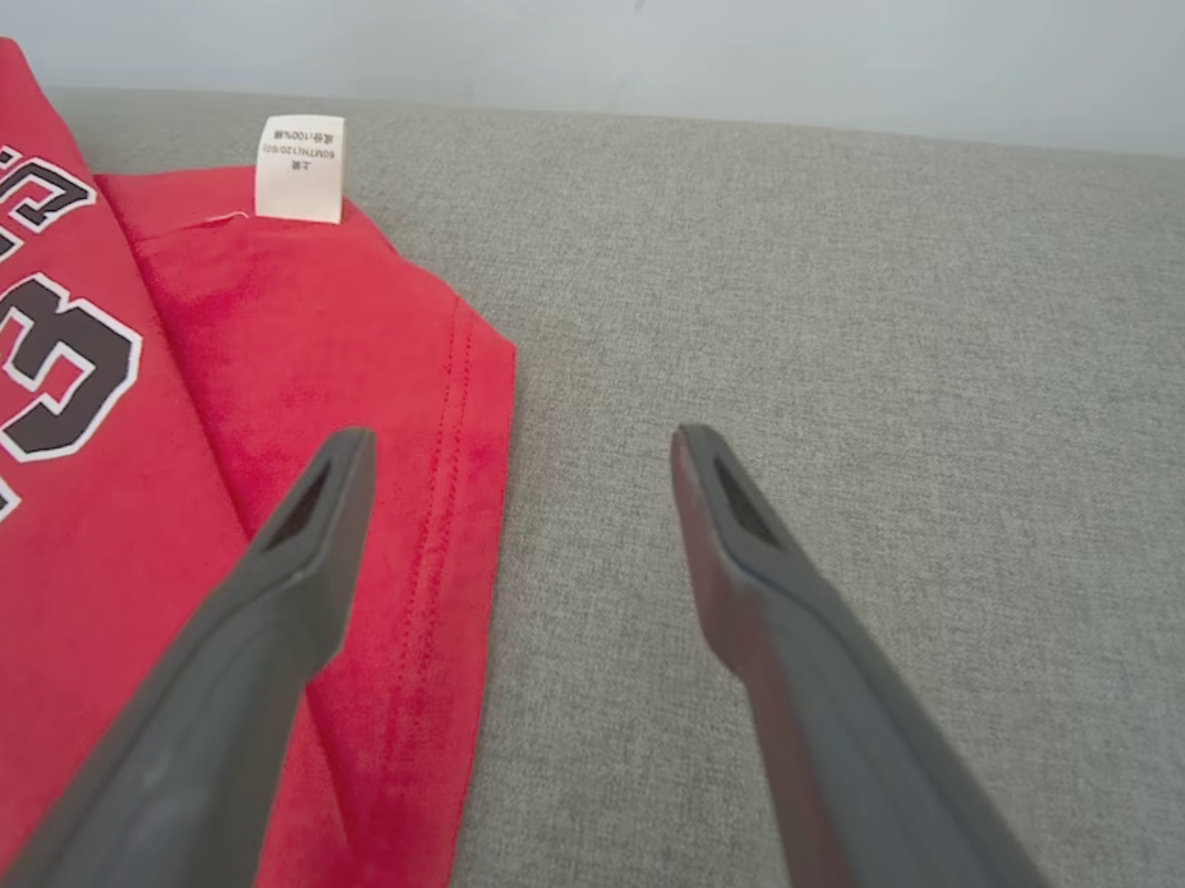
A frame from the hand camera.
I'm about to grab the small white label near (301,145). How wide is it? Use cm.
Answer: About 2.5 centimeters.
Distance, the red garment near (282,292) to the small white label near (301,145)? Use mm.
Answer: Close to 45 millimeters.
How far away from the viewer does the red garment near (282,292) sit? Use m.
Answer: Around 0.202 meters.
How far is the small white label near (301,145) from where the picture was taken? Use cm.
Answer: About 21.1 centimeters.
